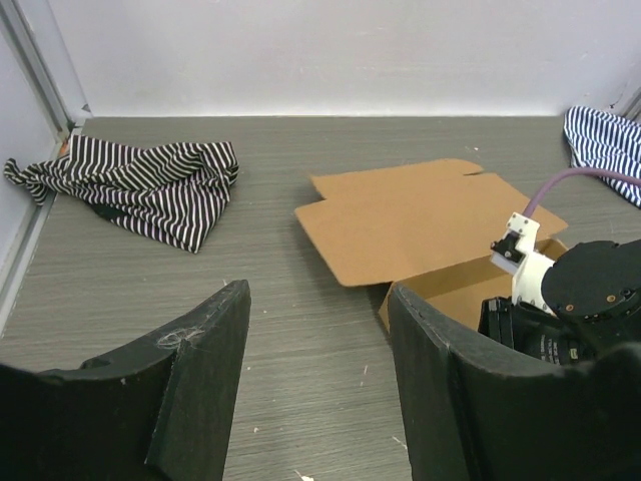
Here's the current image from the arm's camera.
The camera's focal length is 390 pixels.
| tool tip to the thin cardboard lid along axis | 274 millimeters |
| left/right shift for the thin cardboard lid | 94 millimeters right |
